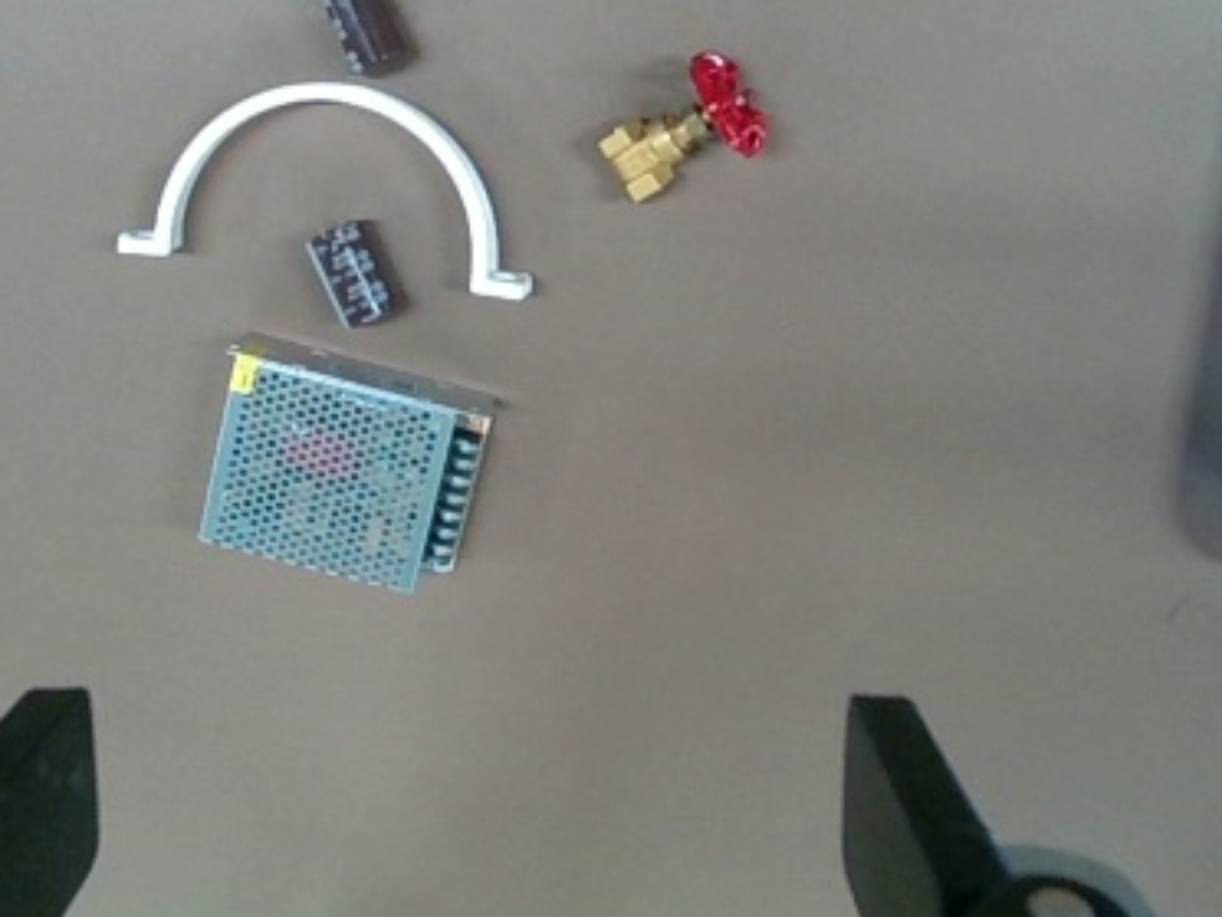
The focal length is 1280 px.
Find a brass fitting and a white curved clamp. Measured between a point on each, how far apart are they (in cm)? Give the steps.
Brass fitting: pixel (645, 146), depth ≈ 59.2 cm
White curved clamp: pixel (491, 284), depth ≈ 60.7 cm
Gap across the image ≈ 9.7 cm
Depth gap = 60.7 − 59.2 = 1.5 cm
Total distance = √(gap across the image² + depth gap²) = √(9.7² + 1.5²) = 9.8 cm
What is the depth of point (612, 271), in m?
0.63
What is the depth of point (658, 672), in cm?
66.9
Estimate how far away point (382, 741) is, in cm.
68.3
